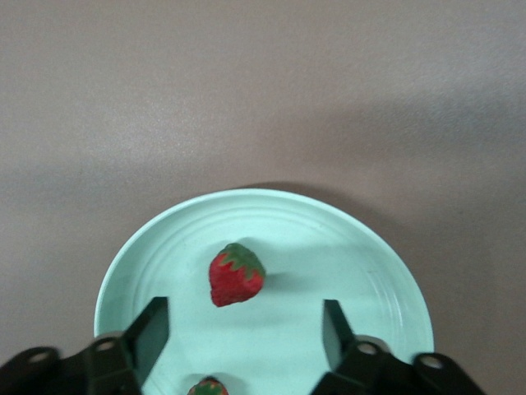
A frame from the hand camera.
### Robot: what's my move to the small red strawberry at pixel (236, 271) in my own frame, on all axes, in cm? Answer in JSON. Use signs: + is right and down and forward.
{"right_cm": -0.6, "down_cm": -2.2, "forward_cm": 1.5}

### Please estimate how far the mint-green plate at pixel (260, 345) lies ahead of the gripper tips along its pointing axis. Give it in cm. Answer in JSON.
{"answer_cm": 3.9}

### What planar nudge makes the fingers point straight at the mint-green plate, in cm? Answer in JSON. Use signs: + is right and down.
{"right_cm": 0.7, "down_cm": 3.5}

